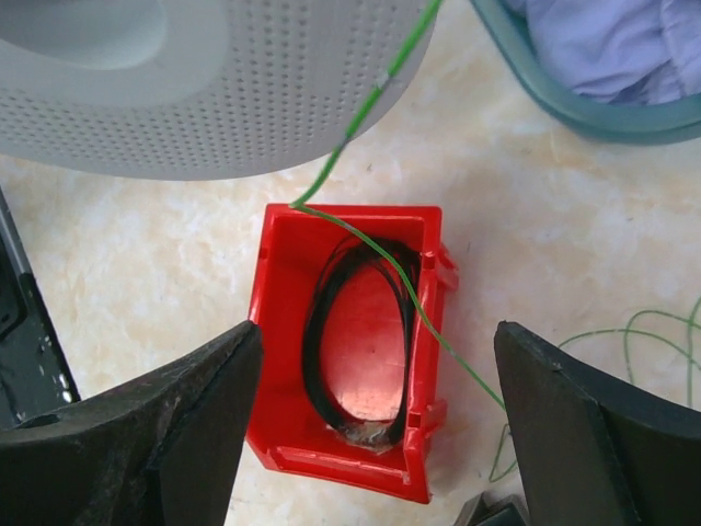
[request] Check whether the red box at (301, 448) sits less than 15 inches away from the jaw tips. Reply YES or NO.
[reply] YES
[request] The lilac cloth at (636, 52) is on the left or the right of the end effector? Tell me briefly.
[reply] From what I can see, right.
[request] Tell me how much farther the gripper must advance to line up with the lilac cloth. Tell me briefly.
[reply] 8.4 inches more.
